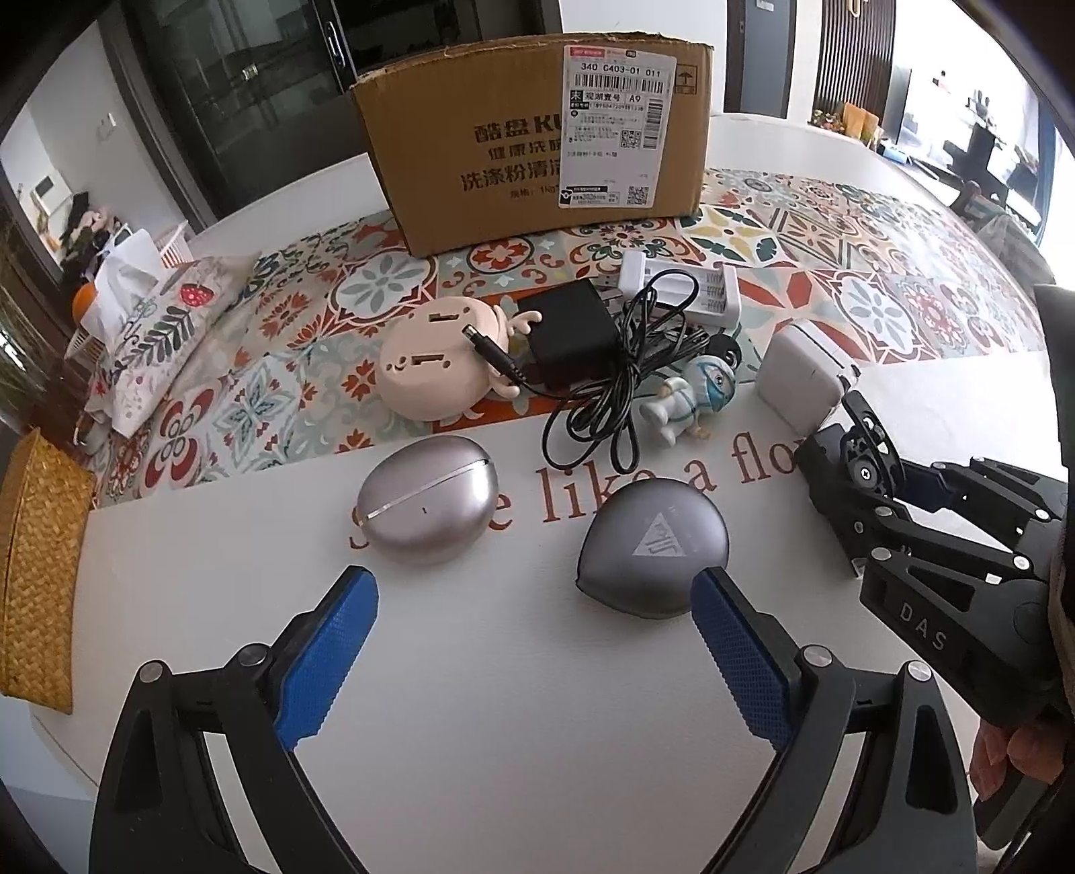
How do the dark grey earbud case at (652, 548) and the beige round toy compare, which is closer to the camera?
=> the dark grey earbud case
Give the depth of the open cardboard box relative to the camera.
=> about 0.212 metres
How far is it from the open cardboard box at (538, 135) over to the beige round toy at (437, 364)?
=> about 0.178 metres
How far does the camera sit from the silver earbud case at (427, 498)?
=> about 0.160 metres
Could a parallel gripper set to 0.03 metres close around the silver earbud case at (427, 498)? Yes or no?
=> no
